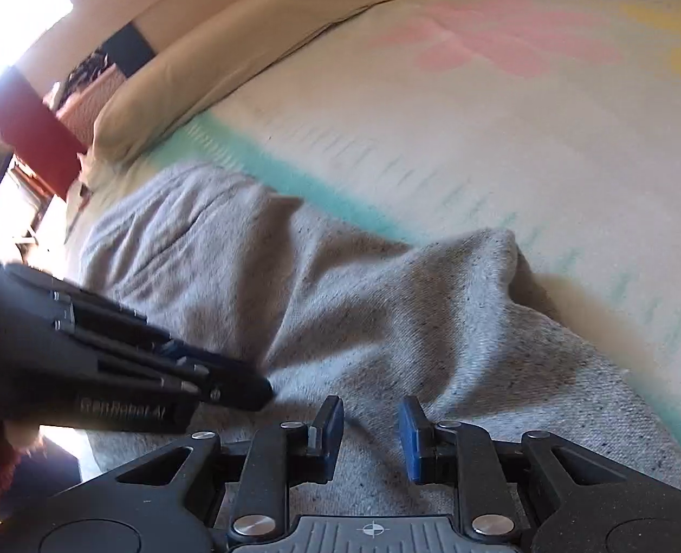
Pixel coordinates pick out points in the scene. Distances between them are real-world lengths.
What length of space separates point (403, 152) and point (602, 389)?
0.223 meters

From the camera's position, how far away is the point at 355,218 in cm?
26.7

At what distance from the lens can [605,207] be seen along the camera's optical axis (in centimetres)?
19.7

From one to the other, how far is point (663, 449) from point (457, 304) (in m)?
0.105

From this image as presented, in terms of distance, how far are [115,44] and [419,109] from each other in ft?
2.304

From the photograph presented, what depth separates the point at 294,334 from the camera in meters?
0.197

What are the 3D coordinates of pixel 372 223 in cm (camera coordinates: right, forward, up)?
(2.0, 25.8, 3.4)

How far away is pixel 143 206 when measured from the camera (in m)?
0.316

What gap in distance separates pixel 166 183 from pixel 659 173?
0.373 m

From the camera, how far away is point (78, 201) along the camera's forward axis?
1.873 feet

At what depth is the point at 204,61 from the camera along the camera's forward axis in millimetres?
521

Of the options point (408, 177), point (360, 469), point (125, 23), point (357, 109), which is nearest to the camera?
point (360, 469)

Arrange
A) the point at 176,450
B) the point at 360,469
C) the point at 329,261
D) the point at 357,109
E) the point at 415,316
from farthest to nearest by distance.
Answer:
the point at 357,109 → the point at 329,261 → the point at 415,316 → the point at 360,469 → the point at 176,450

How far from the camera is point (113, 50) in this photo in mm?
650

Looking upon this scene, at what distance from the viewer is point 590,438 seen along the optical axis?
10.9 centimetres

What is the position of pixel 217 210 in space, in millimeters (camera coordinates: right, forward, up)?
(-85, 272, 46)

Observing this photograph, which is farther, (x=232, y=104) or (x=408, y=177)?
(x=232, y=104)

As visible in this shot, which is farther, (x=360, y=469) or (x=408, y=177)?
(x=408, y=177)

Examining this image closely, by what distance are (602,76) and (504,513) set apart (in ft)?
1.183

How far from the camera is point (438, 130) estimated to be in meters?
0.294

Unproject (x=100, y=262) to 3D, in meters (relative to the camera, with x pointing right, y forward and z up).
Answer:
(-0.202, 0.303, 0.017)

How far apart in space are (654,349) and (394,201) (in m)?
0.179

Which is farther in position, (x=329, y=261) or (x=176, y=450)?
(x=329, y=261)
